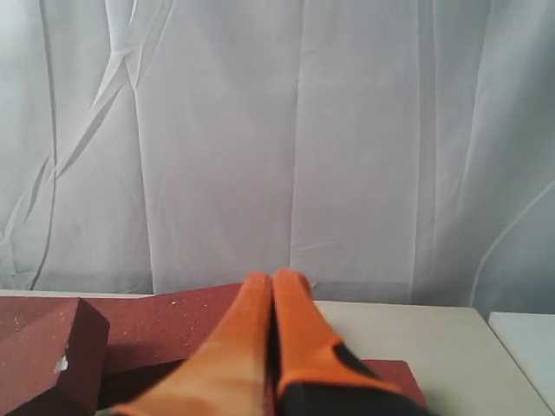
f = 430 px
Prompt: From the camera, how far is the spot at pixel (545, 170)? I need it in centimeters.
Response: Looks like 69.1 cm.

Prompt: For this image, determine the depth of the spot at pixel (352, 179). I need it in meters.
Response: Roughly 0.693 m from the viewpoint.

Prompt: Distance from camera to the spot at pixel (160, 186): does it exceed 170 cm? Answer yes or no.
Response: No

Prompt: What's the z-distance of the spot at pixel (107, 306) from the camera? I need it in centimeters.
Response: 55.4 cm from the camera.

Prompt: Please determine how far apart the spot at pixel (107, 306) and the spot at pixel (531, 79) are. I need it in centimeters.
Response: About 67.5 cm.

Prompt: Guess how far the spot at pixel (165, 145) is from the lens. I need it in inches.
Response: Close to 26.4 in.

